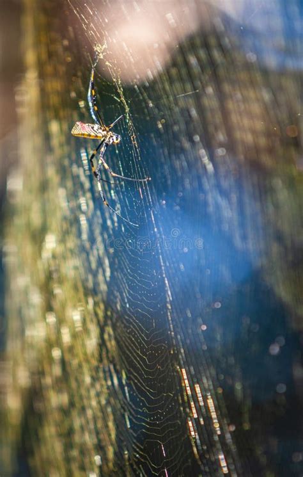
[request] What distance separates the spider @ (105, 141) from the camera? Use cm.
[reply] 27.2cm
[request] What distance separates the point at (160, 91) from the camera? Use cm.
[reply] 32.6cm
[request] What distance separates the point at (177, 22) from the camera? Use cm.
[reply] 32.5cm
[request] What distance separates the point at (40, 182) from the camera? Use cm.
[reply] 37.3cm
[request] What distance separates the point at (283, 339) from the camera? Use cm.
[reply] 40.8cm
